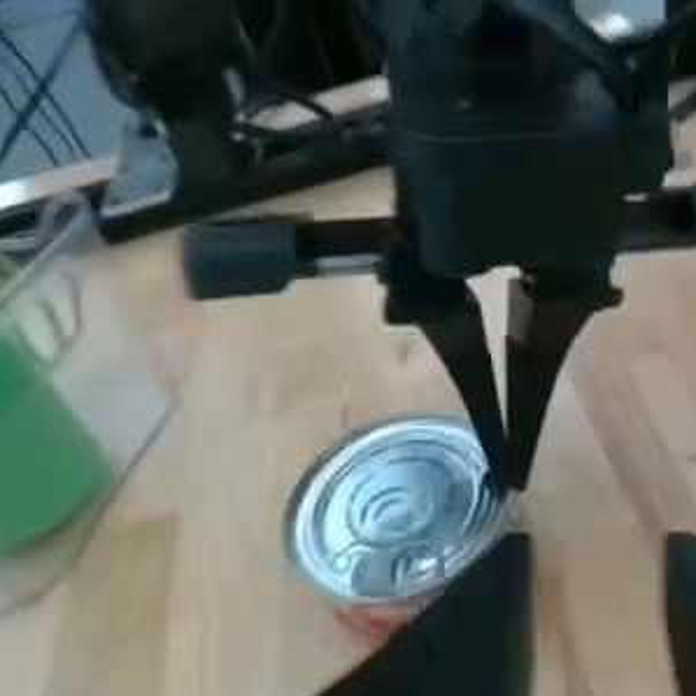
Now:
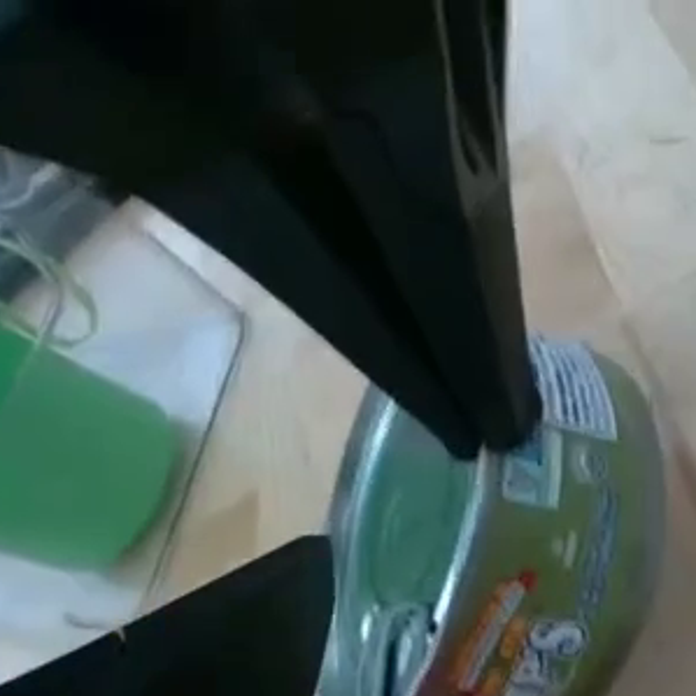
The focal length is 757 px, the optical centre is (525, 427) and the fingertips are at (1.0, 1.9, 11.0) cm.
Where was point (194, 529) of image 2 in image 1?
[109, 533]
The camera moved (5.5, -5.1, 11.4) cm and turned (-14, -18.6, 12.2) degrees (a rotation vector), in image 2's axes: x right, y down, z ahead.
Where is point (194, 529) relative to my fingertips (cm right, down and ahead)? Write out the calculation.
Same point in image 1: (109, 533)
Lens distortion: small
Without the rotation = (109, 533) rotated by (14, 18.6, -12.2) degrees = (400, 397)
Shift in x = 400 - 194 = 206 px
Pixels from centre = 400 - 525 = -125 px
Depth = (focal length · move right - pixels from centre · move ahead) / shift = (757 · 5.5 - (-125) · 11.4) / 206 = (4163.5 - (-1425)) / 206 = 5588.5 / 206 = 27.1 cm
Right of the camera = (x - centre x) · depth / focal length = (194 - 525) · 27.1 / 757 = -11.8 cm
Down from the camera = (y - centre y) · depth / focal length = (529 - 427) · 27.1 / 757 = 3.7 cm
From the fingertips = (right, down, depth) - fingertips = (-11.8, 3.7, 27.1) - (1.0, 1.9, 11.0) = (-12.8, 1.8, 16.1) cm
Would closing now pinch that exact spot? no
